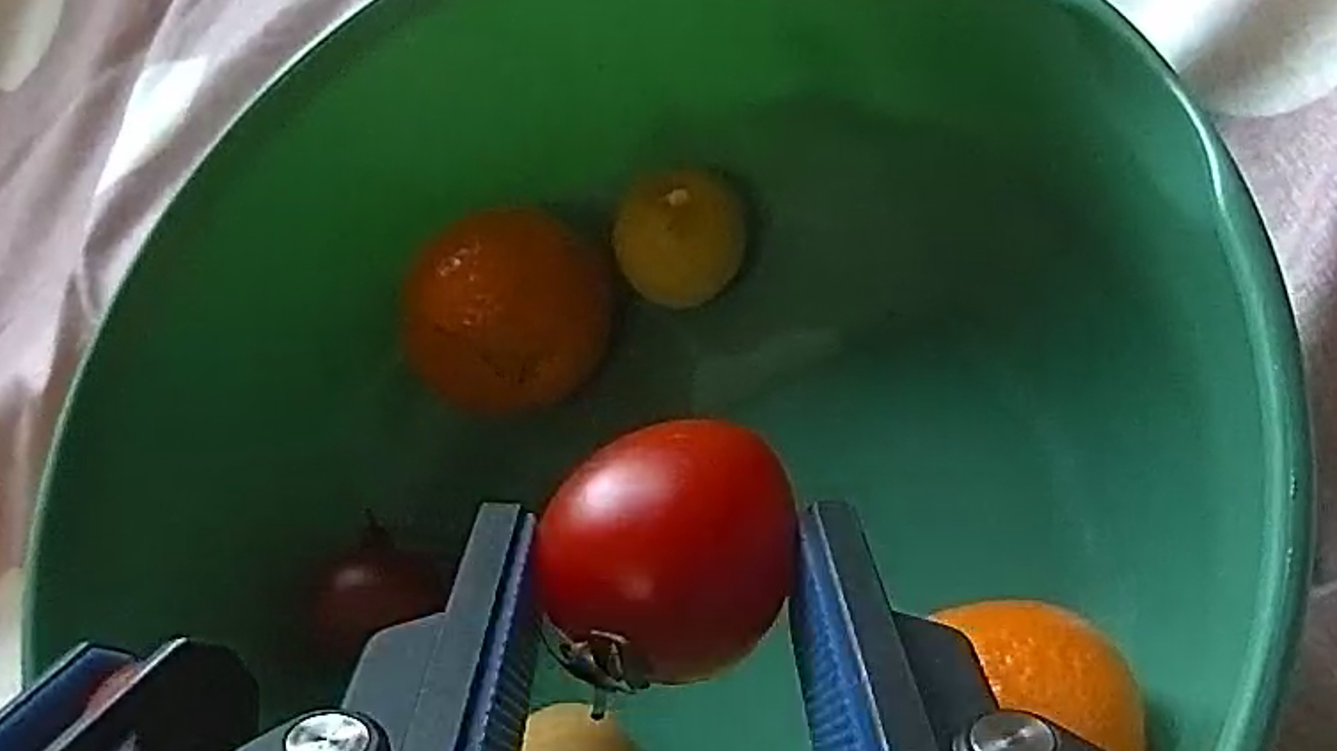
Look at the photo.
> With a depth crop keeping only points closer than some threshold, which of the red tomato at <668, 545> or the orange fruit at <510, 297> could be kept while the other is removed?
the red tomato
> Suppose wrapping paper unrolled sideways across the frame reached the dark tomato at <371, 586> first and the red tomato at <668, 545> second. Which edge, left or right, did it start at?
left
